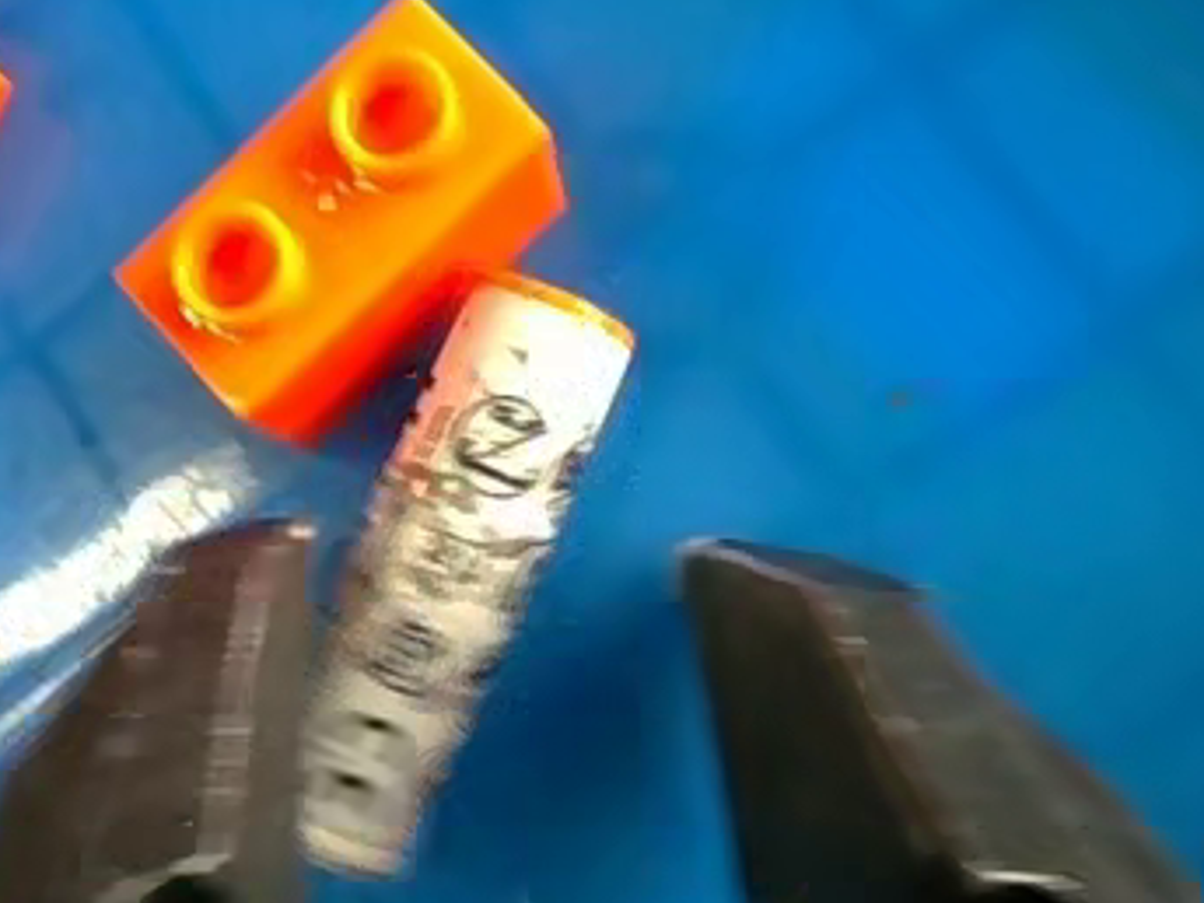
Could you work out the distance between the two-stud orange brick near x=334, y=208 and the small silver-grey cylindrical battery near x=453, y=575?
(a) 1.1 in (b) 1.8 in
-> a
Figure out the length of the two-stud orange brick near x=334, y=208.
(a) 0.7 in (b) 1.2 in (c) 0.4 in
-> b
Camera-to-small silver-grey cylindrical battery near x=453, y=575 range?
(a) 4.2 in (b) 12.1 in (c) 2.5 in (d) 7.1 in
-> a
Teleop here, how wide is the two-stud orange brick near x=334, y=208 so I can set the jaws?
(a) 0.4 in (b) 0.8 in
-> b
